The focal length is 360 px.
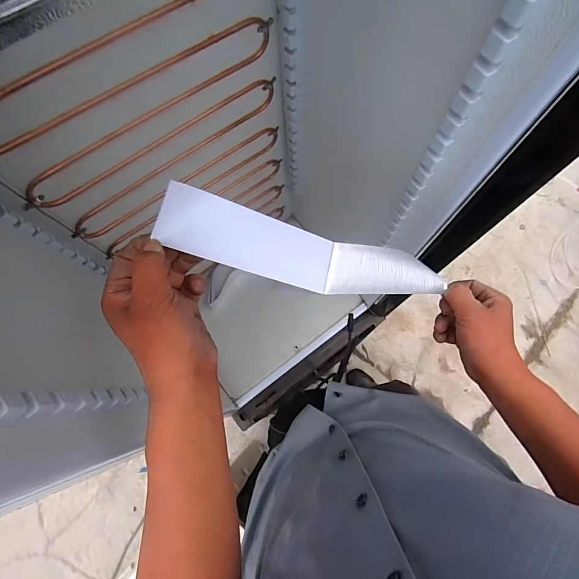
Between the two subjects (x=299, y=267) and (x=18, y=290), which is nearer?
(x=299, y=267)

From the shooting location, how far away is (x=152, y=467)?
0.963 ft

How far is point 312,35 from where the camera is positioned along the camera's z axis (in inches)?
21.58

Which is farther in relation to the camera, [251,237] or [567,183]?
[567,183]

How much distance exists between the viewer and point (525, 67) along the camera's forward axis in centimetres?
31.0

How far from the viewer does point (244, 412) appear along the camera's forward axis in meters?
1.108

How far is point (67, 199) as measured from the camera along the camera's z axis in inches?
23.53

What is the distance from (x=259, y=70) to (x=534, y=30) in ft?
1.536

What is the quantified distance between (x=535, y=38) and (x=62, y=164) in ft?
1.948

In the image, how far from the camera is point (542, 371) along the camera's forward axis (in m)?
1.437

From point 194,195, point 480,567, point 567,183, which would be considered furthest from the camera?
point 567,183

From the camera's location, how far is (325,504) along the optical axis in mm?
312

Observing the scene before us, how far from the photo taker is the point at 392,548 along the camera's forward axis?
23.0 cm

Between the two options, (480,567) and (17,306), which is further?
(17,306)

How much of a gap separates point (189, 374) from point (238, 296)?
0.886 m

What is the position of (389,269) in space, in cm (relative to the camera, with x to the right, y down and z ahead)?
(11.8, -2.3, 42.3)

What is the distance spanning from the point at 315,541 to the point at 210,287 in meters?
0.931

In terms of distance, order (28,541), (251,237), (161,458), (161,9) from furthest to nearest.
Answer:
(28,541) → (161,9) → (251,237) → (161,458)

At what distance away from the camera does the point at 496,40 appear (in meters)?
0.302

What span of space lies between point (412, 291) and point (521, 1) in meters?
0.277

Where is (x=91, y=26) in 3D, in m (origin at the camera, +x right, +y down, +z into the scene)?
(-0.231, -0.307, 0.428)

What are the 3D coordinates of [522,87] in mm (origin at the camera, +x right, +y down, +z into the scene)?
(209, -182, 323)

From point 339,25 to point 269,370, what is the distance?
34.89 inches
